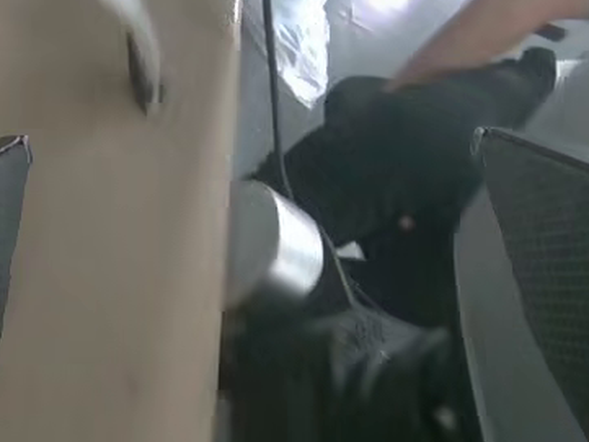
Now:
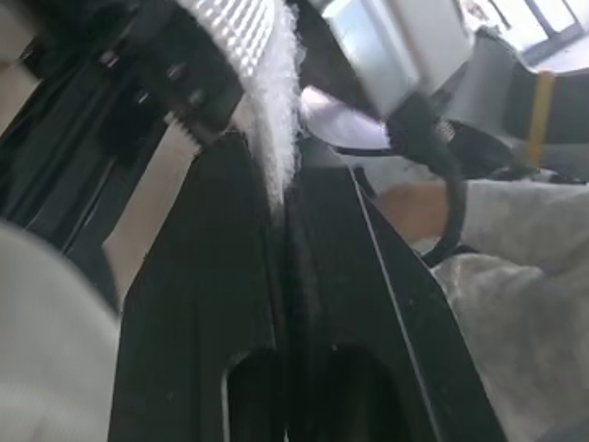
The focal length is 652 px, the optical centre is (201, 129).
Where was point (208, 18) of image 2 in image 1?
moved
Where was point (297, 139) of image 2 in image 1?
moved
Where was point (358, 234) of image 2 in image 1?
on the gripper
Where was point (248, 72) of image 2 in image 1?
moved
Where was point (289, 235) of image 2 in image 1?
on the gripper
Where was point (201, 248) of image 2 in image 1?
on the gripper
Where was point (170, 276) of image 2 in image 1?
on the gripper
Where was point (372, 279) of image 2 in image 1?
on the gripper
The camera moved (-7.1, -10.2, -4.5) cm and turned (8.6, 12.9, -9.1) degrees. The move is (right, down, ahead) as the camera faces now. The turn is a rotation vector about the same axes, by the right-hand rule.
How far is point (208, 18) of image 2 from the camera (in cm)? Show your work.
In image 1: it moved, so can't triangulate
Depth by eye ≈ 7.2 cm
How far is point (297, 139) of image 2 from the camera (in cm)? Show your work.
In image 1: it moved, so can't triangulate
Depth by eye ≈ 8.1 cm
